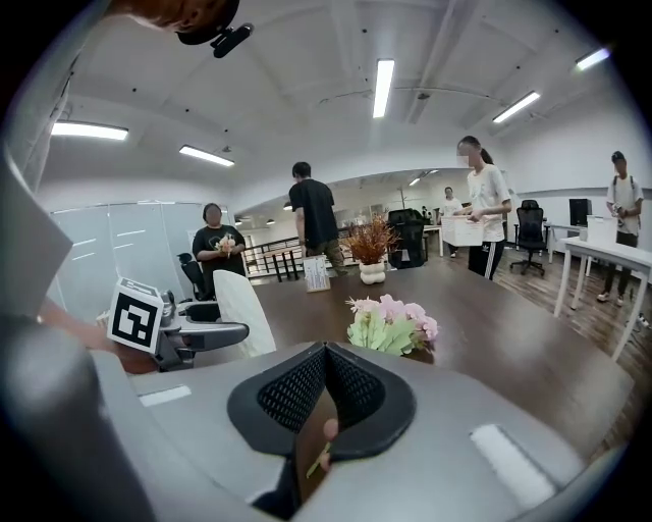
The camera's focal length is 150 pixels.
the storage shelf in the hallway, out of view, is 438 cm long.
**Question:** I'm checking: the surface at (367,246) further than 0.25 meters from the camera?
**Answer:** yes

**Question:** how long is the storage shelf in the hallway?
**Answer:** the storage shelf in the hallway is 438 cm long.

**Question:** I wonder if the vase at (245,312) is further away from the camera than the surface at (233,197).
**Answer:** no

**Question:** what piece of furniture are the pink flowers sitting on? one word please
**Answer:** table

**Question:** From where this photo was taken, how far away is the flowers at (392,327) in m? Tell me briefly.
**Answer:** Looks like 0.20 meters.

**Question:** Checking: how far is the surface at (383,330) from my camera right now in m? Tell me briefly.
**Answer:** About 0.21 meters.

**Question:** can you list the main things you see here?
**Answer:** i can see a brown table, pink flowers, a dried orange-brown plant in a white pot, office chairs, white desks, ceiling lights, a black and white square marker and several people.

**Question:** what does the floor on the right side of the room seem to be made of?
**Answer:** it looks like it's made of wood or wood-style planks.

